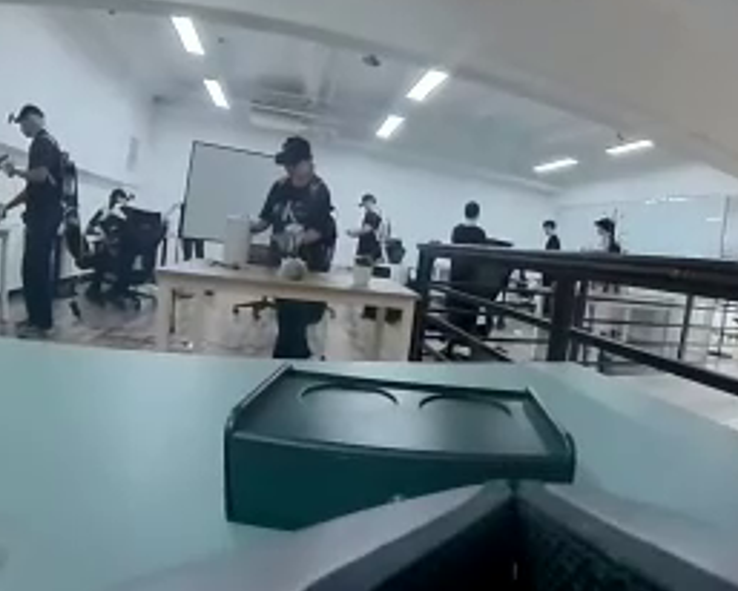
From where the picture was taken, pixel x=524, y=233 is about five hundred sixty-one centimetres away.
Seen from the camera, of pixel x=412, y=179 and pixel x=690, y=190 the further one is pixel x=412, y=179.
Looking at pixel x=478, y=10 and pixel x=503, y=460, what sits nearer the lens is pixel x=503, y=460.
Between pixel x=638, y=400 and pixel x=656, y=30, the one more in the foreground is pixel x=638, y=400.
